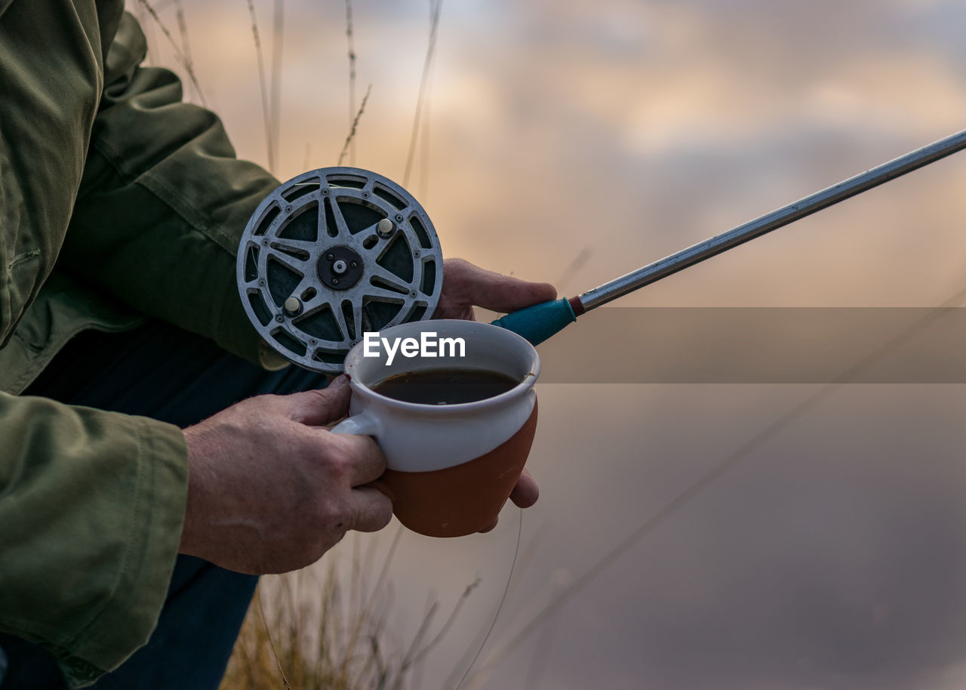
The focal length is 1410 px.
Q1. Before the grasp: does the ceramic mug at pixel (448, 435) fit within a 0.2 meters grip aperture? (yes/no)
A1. Yes.

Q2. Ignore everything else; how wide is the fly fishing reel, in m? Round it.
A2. 0.10

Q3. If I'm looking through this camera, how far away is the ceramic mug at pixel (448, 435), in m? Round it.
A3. 0.64

